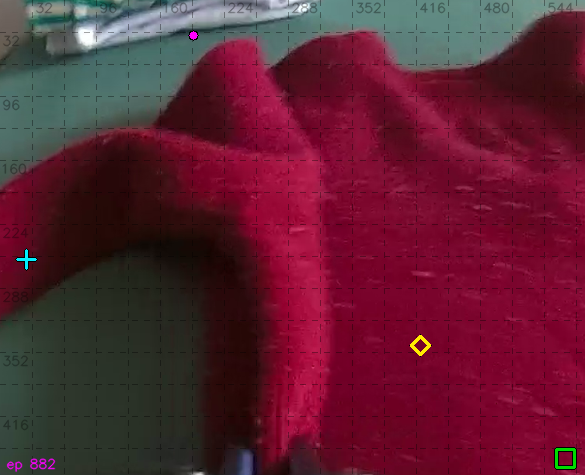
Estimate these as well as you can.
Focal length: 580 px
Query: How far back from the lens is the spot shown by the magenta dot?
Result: Approximately 0.449 meters.
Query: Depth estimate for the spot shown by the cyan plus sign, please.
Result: Approximately 0.235 meters.
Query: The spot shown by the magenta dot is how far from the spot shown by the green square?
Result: Approximately 0.412 meters.
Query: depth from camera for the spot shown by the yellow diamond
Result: Approximately 0.185 meters.
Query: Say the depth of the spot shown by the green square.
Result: Approximately 0.150 meters.
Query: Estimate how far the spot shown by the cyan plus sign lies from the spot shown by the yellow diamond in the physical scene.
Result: Approximately 0.169 meters.
